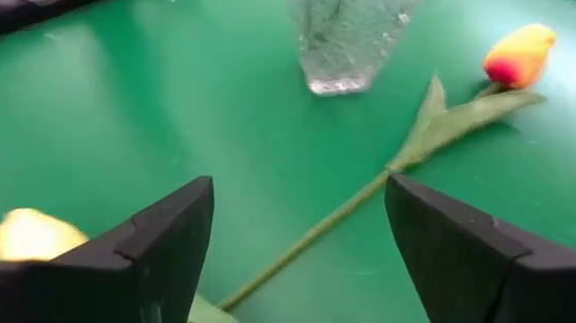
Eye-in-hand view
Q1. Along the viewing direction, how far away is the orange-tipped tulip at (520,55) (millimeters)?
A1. 217 mm

